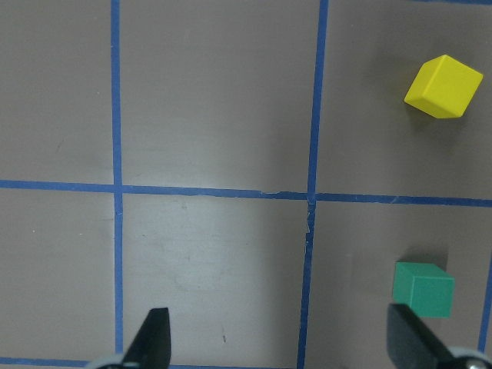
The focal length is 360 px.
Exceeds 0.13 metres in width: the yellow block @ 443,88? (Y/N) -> N
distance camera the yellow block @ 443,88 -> About 0.380 metres
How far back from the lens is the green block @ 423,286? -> About 0.411 metres
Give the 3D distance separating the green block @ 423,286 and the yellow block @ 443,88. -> About 0.222 metres
